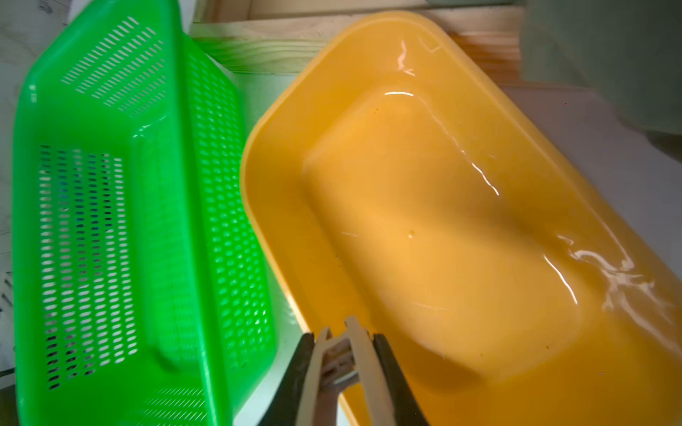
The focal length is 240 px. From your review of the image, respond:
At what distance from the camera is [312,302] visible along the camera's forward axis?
0.159m

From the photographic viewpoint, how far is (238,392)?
161 mm

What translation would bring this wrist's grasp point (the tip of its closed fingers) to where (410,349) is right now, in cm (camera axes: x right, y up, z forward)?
(5.1, -4.8, 8.9)

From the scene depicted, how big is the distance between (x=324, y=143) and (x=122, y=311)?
0.309m

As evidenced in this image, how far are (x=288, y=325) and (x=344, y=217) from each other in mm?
112

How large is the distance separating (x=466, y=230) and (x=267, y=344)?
18.6 cm

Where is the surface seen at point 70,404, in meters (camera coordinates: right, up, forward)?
(-0.273, -0.180, 0.240)

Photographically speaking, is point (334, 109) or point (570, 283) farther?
point (334, 109)

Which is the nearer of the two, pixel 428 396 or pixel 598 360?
pixel 598 360

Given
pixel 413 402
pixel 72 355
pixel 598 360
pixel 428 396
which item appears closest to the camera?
pixel 413 402

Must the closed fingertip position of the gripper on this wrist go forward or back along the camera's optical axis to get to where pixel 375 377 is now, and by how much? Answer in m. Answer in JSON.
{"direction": "back", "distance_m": 0.032}

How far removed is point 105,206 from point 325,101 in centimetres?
31.1

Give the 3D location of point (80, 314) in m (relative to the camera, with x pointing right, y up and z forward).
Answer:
(-0.288, -0.104, 0.261)

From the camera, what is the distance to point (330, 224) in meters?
0.213

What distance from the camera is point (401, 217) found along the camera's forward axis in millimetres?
193

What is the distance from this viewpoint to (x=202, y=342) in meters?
0.135

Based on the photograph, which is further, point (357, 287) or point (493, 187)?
point (357, 287)

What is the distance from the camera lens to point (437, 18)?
0.500ft

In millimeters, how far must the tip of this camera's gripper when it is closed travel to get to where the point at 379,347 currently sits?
25

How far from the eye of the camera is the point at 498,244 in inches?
6.55

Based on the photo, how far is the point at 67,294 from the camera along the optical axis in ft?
0.844

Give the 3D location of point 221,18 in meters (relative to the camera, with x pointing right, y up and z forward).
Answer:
(-0.120, 0.178, 0.235)

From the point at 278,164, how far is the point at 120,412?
29.5 centimetres

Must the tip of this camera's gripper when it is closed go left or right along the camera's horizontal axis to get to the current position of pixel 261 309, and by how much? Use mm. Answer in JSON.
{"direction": "left", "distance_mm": 71}

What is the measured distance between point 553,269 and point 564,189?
0.217 ft

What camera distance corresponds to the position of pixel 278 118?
181 millimetres

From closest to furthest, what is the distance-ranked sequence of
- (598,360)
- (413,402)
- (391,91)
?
(413,402), (598,360), (391,91)
